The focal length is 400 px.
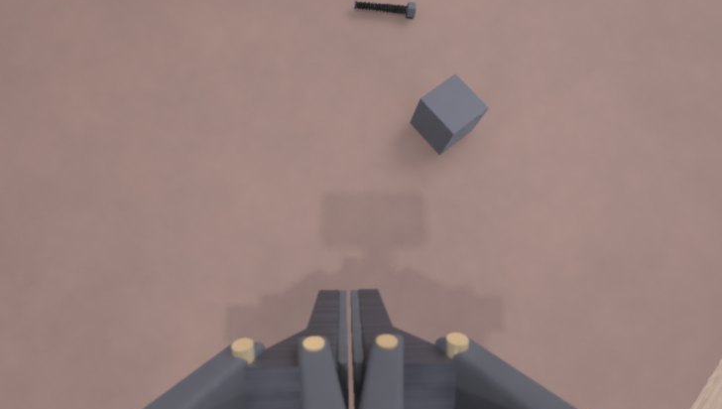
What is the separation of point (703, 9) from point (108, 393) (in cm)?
46.3

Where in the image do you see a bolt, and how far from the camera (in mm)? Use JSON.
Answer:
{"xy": [389, 8], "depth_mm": 272}

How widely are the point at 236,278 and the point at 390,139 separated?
122 millimetres

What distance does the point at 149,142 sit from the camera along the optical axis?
0.23 meters

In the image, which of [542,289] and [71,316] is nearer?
[71,316]

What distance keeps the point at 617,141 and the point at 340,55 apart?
0.19m

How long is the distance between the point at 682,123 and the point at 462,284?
0.19 meters

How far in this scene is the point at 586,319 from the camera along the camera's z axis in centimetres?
22.7

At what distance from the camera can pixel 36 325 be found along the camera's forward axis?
0.20m

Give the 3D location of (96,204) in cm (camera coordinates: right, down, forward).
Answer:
(-14.7, 0.0, 21.8)

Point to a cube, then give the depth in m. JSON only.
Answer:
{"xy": [447, 114], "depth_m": 0.225}

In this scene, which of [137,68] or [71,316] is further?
[137,68]

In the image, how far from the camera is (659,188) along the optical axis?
256 millimetres

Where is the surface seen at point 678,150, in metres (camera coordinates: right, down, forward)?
(0.206, -0.035, 0.266)

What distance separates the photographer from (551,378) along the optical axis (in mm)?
215

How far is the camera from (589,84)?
0.28 meters

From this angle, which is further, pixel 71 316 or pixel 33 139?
pixel 33 139

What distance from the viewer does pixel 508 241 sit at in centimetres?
23.6

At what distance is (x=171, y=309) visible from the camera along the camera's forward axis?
0.21 m
